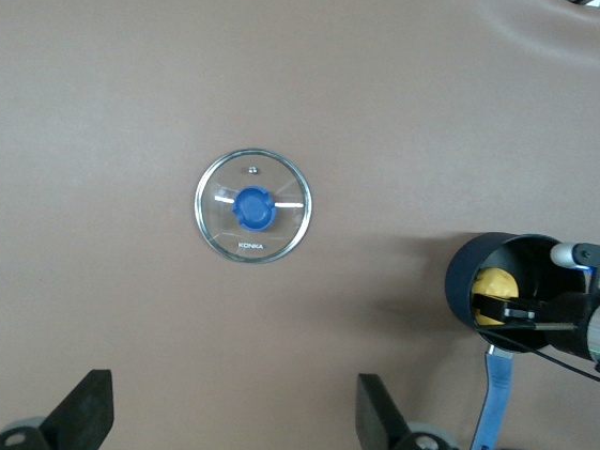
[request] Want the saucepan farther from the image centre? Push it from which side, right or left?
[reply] left
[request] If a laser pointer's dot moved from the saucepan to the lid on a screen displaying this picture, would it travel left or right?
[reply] left
